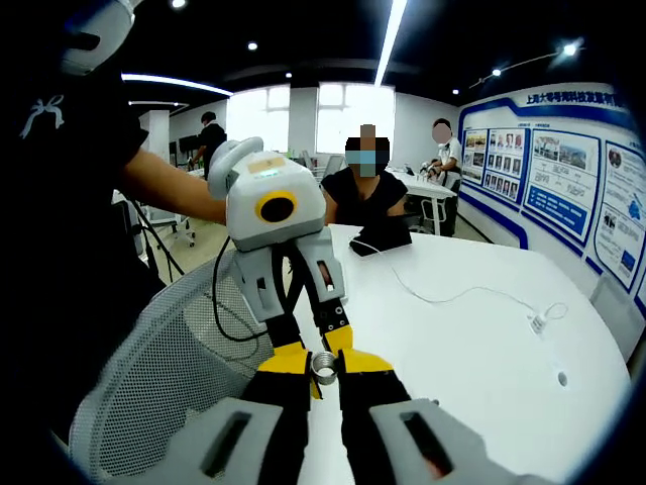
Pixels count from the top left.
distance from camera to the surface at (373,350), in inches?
12.5 in.
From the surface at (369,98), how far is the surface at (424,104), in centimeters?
120.7 cm.
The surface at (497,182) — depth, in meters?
2.395 m.
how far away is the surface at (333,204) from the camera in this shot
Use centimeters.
95.9 cm.
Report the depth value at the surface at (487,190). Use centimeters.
272.2 cm.
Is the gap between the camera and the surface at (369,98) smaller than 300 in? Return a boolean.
True
